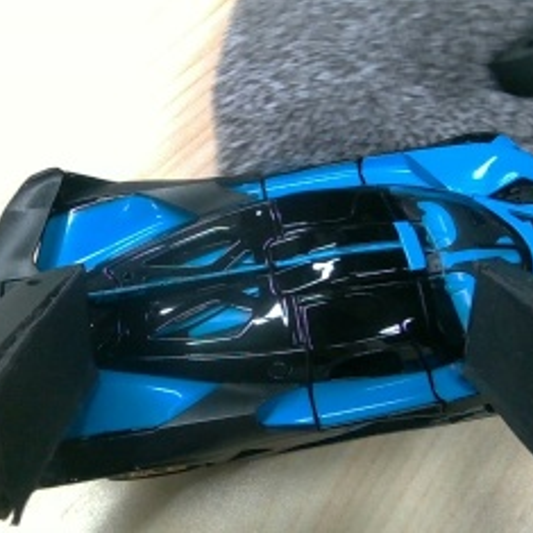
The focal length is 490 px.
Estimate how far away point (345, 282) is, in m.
0.092
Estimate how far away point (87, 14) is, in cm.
18.8
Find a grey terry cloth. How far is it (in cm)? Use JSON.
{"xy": [357, 78], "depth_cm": 15.1}
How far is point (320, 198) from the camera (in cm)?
10.2
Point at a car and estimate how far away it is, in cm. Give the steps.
Location: (280, 284)
Edge pixels: (298, 170), (321, 443)
Span in the image = sqrt((321 - 298)**2 + (443 - 170)**2) = 274 px
Real span ~ 5.6 cm
Depth = focal length * real span / span in the image = 490 * 5.6 / 274 = 10.0 cm
